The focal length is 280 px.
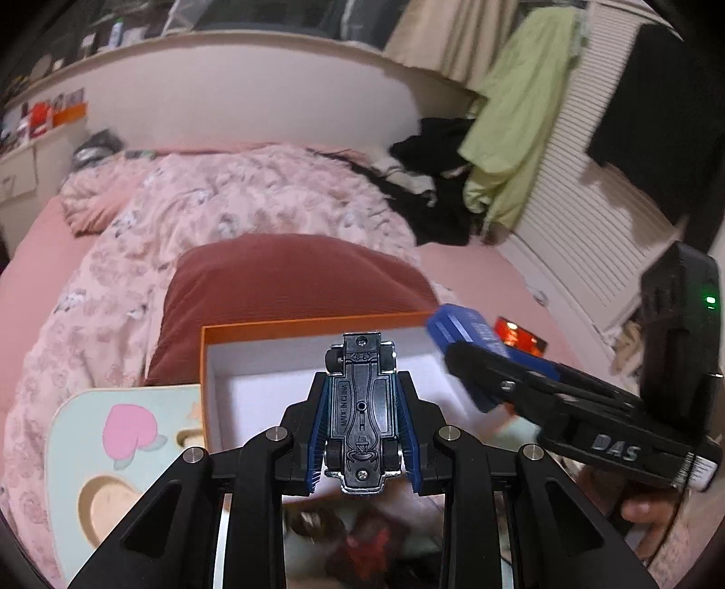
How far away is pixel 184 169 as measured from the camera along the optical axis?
503mm

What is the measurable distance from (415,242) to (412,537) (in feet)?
2.559

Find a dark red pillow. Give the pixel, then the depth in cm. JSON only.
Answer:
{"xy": [290, 281], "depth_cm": 26.2}

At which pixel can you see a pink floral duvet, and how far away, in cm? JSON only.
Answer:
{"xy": [218, 204], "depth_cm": 43.2}

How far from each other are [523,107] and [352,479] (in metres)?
1.112

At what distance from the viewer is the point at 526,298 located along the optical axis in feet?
2.697

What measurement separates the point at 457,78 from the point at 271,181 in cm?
94.0

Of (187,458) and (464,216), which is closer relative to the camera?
(187,458)

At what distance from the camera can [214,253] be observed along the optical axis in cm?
27.8

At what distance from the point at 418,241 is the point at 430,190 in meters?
0.387

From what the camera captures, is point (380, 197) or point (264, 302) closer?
point (264, 302)

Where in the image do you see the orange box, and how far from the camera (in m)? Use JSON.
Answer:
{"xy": [272, 329], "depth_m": 0.200}

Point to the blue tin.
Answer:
(467, 326)

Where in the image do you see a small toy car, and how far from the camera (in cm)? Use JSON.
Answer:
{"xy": [363, 412], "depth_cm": 9.7}

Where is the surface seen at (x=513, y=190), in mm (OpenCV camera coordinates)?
(547, -426, 836)

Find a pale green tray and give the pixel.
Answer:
(91, 435)

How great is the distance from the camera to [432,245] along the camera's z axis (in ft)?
2.860

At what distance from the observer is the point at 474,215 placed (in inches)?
39.20

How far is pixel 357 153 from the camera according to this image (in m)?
1.146

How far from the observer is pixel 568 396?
0.270 ft

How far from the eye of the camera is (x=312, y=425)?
0.278ft

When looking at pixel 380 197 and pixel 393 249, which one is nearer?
pixel 393 249

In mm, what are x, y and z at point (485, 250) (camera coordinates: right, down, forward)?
(480, -224, 995)
